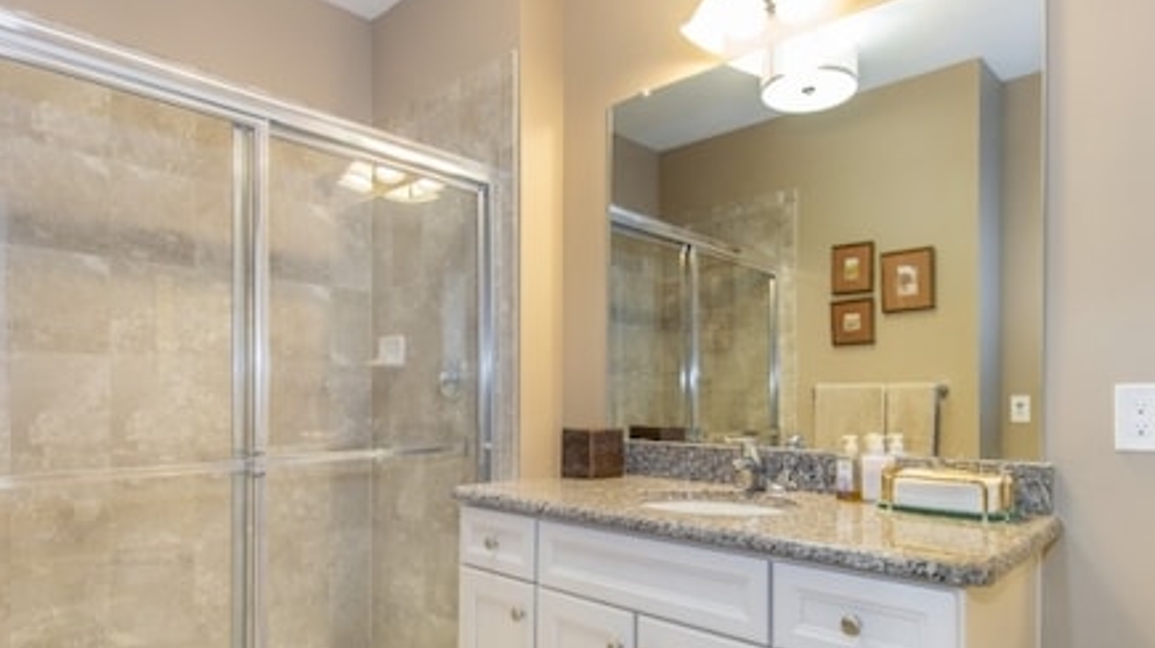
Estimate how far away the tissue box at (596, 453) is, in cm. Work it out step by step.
Opposite edges: (560, 453), (625, 453)
True size: about 19.5 cm
Apparent size = 625 - 560 = 65 px
Focal length: about 690 px
Depth = focal length * true size / apparent size = 690 * 19.5 / 65 = 207.0 cm
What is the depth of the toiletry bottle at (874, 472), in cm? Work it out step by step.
Opposite edges: (881, 432), (869, 503)
True size: about 16.2 cm
Apparent size = sqrt((881 - 869)^2 + (503 - 432)^2) = 72 px
Depth = focal length * true size / apparent size = 690 * 16.2 / 72 = 155.2 cm
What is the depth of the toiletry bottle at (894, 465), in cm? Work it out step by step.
Opposite edges: (899, 432), (888, 505)
True size: about 16.3 cm
Apparent size = sqrt((899 - 888)^2 + (505 - 432)^2) = 74 px
Depth = focal length * true size / apparent size = 690 * 16.3 / 74 = 152.0 cm
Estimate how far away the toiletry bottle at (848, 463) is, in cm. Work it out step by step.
Opposite edges: (846, 434), (847, 500)
True size: about 15.4 cm
Apparent size = sqrt((847 - 846)^2 + (500 - 434)^2) = 66 px
Depth = focal length * true size / apparent size = 690 * 15.4 / 66 = 161.0 cm
